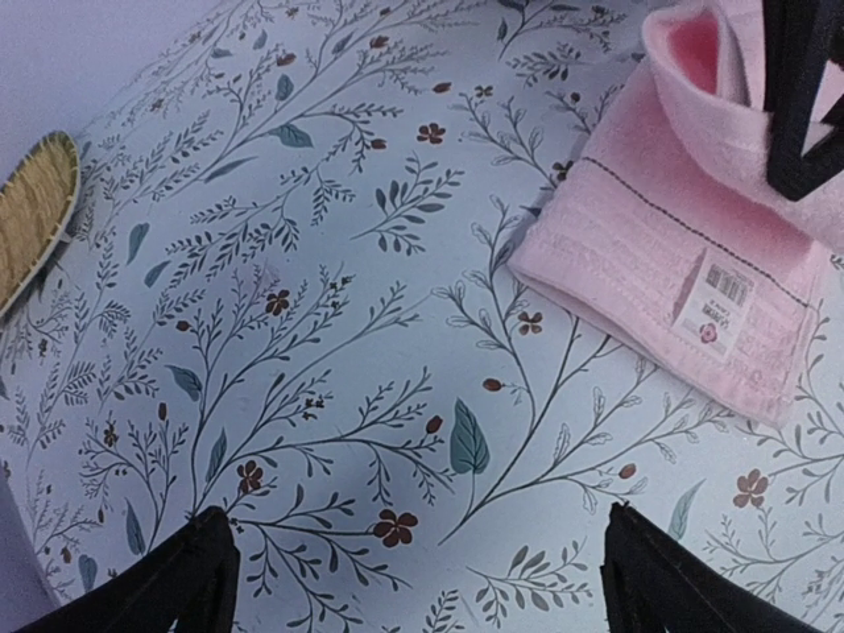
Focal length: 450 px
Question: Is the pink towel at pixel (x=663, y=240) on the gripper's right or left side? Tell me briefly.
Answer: Hmm, right.

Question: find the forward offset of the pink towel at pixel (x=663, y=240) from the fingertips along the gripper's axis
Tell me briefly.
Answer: Looks like 12.4 cm.

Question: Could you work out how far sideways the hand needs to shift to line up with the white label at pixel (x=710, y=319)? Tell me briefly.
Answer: Should be 13.1 cm right.

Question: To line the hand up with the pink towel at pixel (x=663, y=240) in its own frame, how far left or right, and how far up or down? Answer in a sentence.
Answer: Shift 11.6 cm right and 3.5 cm up.

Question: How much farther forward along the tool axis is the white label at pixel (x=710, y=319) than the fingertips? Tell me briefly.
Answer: Still 9.3 cm.

